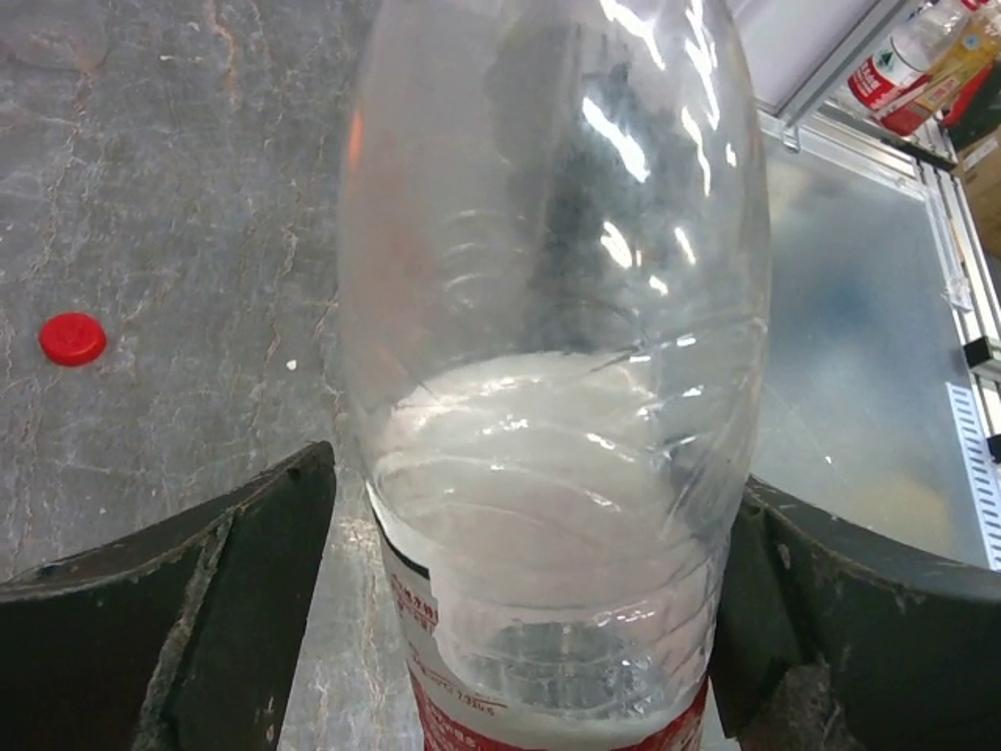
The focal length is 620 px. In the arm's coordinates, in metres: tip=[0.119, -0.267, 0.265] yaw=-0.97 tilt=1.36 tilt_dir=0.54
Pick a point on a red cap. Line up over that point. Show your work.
Red cap: at (71, 337)
Where the gripper would land: (501, 458)
Error right in the picture ≈ -0.198 m
Error up in the picture ≈ 0.138 m
Picture right, in the arm's axes = (cos(yaw), sin(yaw)) = (cos(-0.97), sin(-0.97)) = (0.565, -0.825)
Picture up, in the arm's axes = (-sin(yaw), cos(yaw)) = (0.825, 0.565)
Move = error right × picture right + error up × picture up = -0.198 × (0.565, -0.825) + 0.138 × (0.825, 0.565) = (0.002, 0.241) m
New position = tip + move = (0.119, -0.267) + (0.002, 0.241) = (0.121, -0.026) m
Distance to move = √(0.002² + 0.241²) = 0.241 m
Lined up to begin with (within 0.02 m)? 0.241 ≥ 0.02, so no
